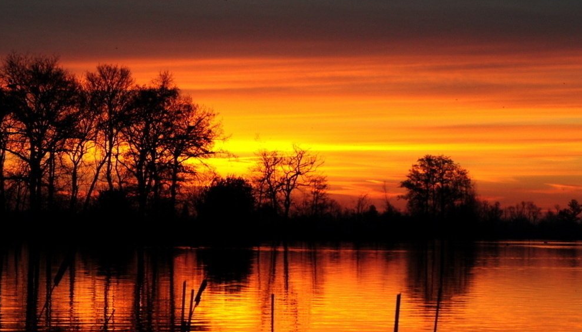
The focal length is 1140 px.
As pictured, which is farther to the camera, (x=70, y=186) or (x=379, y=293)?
(x=70, y=186)

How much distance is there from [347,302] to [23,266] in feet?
76.4

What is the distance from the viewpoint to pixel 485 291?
1615 inches

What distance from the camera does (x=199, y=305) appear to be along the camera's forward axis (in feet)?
114

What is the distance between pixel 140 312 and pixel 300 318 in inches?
170

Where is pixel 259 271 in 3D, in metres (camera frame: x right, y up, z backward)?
(-1.43, -4.89, -53.80)

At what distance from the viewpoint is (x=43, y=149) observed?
197 ft

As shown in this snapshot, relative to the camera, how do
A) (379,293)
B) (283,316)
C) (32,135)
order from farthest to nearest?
(32,135) → (379,293) → (283,316)

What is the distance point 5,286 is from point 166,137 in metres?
27.9

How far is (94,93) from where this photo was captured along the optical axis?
217 feet

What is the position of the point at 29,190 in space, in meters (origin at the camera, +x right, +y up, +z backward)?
(-13.54, -1.24, -60.61)

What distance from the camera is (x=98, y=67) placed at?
6847cm

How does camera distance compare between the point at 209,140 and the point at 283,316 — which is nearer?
the point at 283,316

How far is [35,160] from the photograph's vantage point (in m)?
59.9

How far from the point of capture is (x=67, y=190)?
214ft

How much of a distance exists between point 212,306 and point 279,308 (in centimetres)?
196

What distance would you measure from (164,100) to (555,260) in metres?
26.2

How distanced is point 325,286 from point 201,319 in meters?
13.5

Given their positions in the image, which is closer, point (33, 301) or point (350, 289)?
point (33, 301)

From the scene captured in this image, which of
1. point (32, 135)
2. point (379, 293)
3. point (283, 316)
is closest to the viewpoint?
point (283, 316)

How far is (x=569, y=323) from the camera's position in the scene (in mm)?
29318

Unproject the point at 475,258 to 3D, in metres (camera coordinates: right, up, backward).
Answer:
(11.94, -6.01, -73.48)

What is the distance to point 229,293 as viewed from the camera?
38.5 meters
